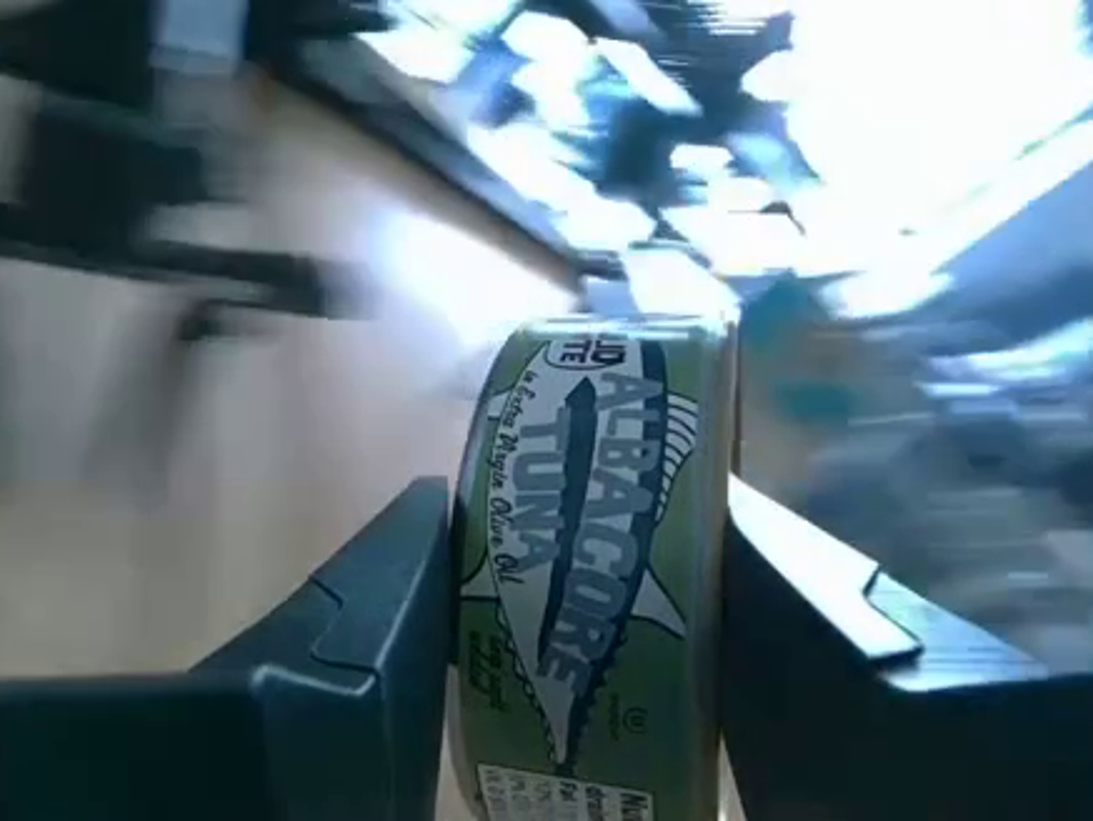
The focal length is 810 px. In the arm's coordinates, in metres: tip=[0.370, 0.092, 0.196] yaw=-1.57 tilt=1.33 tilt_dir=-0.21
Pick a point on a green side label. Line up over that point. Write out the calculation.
Green side label: pixel (564, 649)
Going straight down, the gripper lands: below the image
Gap right in the image ≈ -0.010 m
Gap up in the image ≈ -0.027 m, after correcting for the viewing angle (in raw pixels, the point is above the landing spot)
Image right, in the arm's axes = (cos(yaw), sin(yaw)) = (cos(-1.57), sin(-1.57)) = (0.001, -1.000)
Image up, in the arm's axes = (-sin(yaw), cos(yaw)) = (1.000, 0.001)
Move = gap right × image right + gap up × image up = -0.010 × (0.001, -1.000) + (-0.027) × (1.000, 0.001) = (-0.027, 0.010) m
New position = tip + move = (0.370, 0.092) + (-0.027, 0.010) = (0.343, 0.102) m
Length of the move = √((-0.027)² + 0.010²) = 0.029 m
Lined up to begin with (within 0.02 m)? 0.029 ≥ 0.02, so no
